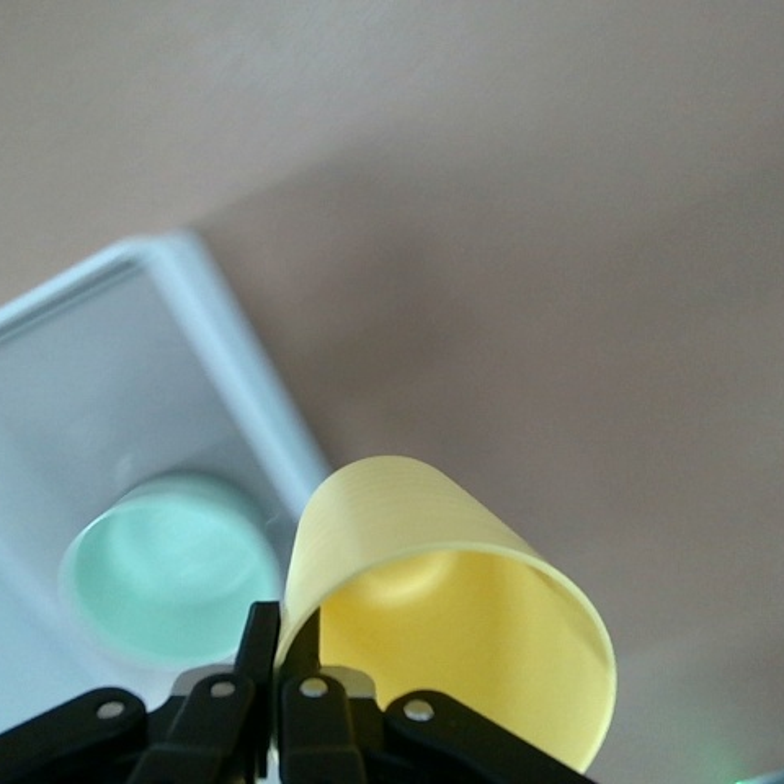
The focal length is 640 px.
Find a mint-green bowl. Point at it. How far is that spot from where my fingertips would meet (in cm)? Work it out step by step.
Where the fingertips would meet: at (283, 638), depth ≈ 16.4 cm
Mint-green bowl: at (164, 564), depth ≈ 41.5 cm
Ahead = object depth − fingertip depth = 41.5 − 16.4 = 25.1 cm
Right of the fingertips ≈ -9.4 cm
Down from the fingertips ≈ 4.6 cm
Total distance = √(ahead² + right² + down²) = √(25.1² + (-9.4)² + 4.6²) = 27.2 cm
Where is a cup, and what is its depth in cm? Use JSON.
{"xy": [449, 606], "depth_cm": 21.0}
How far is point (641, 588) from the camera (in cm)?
43.7
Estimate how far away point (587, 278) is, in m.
0.35
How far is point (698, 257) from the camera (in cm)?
34.5
